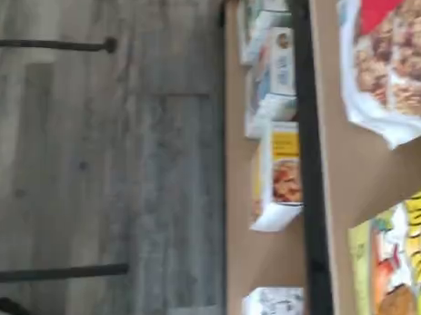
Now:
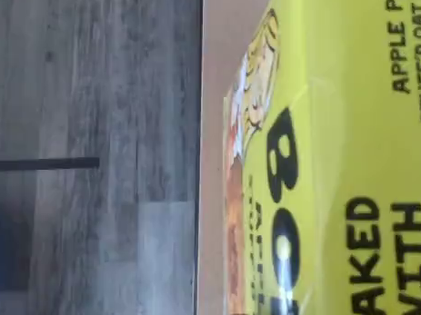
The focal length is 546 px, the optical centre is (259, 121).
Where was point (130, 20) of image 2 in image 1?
[159, 130]
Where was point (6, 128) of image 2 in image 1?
[40, 236]
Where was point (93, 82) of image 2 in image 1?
[124, 189]
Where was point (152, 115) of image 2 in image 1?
[179, 220]
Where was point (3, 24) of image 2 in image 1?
[40, 135]
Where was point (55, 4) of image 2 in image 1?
[89, 116]
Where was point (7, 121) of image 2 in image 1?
[41, 229]
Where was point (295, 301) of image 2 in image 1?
out of view
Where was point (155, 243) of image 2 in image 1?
out of view
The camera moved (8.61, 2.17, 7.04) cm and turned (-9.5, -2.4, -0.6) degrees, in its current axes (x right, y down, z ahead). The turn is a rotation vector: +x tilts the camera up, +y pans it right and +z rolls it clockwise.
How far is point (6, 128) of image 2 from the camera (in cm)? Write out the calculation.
Same point in image 1: (40, 236)
Lens distortion: small
Without the rotation = (40, 236) rotated by (9.5, 2.4, 0.6) degrees = (70, 141)
Shift in x = 70 - 6 = 64 px
Pixels from centre = 70 - 259 = -189 px
Depth = (focal length * move right - pixels from centre * move ahead) / shift = (546 * 8.61 - (-189) * 7.04) / 64 = (4701.06 - (-1330.56)) / 64 = 6031.62 / 64 = 94.2 cm
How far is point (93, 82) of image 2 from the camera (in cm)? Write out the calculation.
Same point in image 1: (124, 189)
Lens distortion: small
Without the rotation = (124, 189) rotated by (9.5, 2.4, 0.6) degrees = (149, 97)
Shift in x = 149 - 93 = 56 px
Pixels from centre = 149 - 259 = -110 px
Depth = (focal length * move right - pixels from centre * move ahead) / shift = (546 * 8.61 - (-110) * 7.04) / 56 = (4701.06 - (-774.4)) / 56 = 5475.46 / 56 = 97.8 cm
